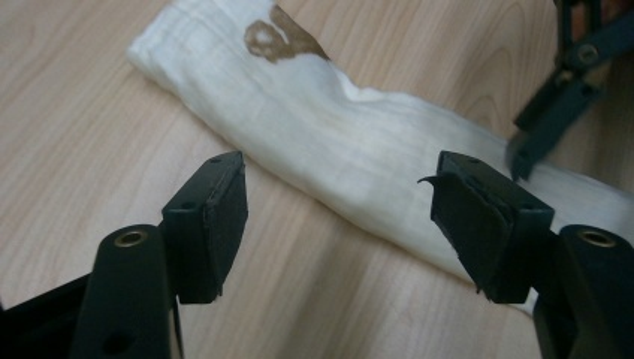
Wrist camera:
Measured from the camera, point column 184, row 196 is 7.6 cm away.
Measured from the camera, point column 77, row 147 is 15.2 cm away.
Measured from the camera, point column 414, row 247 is 14.0 cm away.
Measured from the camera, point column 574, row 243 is 6.5 cm away.
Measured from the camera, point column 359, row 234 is 14.5 cm away.
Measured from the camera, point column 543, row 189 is 15.1 cm away.
